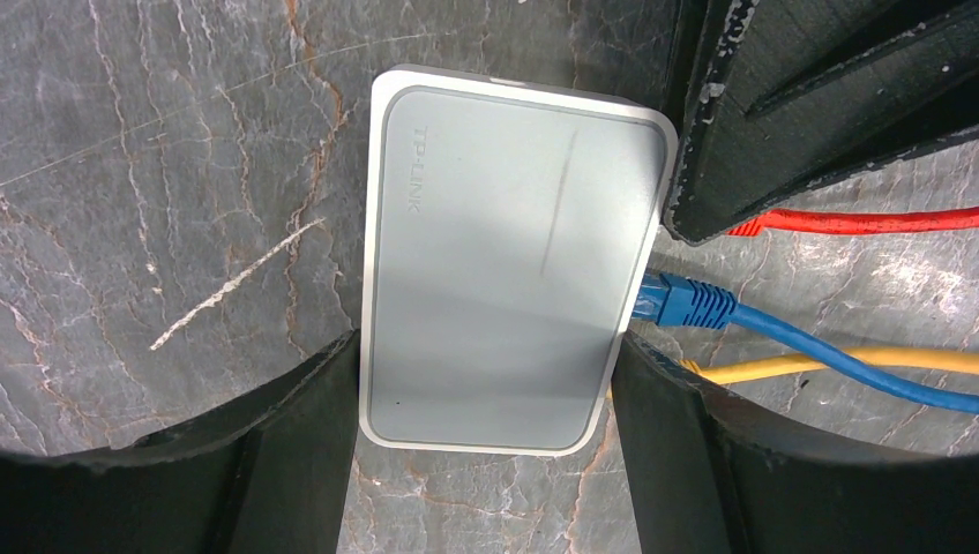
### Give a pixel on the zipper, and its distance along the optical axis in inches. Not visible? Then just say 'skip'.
skip

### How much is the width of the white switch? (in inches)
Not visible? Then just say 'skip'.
About 2.7 inches across.

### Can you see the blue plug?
yes

